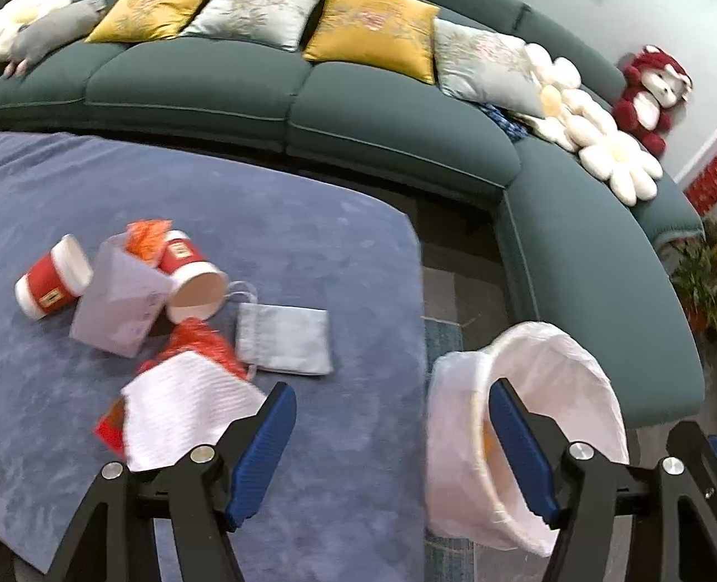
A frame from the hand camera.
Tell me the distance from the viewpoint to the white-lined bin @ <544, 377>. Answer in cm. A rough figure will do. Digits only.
39

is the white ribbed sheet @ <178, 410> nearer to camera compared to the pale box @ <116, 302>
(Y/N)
Y

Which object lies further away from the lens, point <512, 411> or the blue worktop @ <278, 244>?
blue worktop @ <278, 244>

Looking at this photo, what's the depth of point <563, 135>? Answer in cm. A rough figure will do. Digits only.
114

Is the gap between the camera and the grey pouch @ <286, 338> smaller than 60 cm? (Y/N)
Y

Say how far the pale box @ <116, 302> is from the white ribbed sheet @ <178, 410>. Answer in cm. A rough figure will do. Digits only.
12

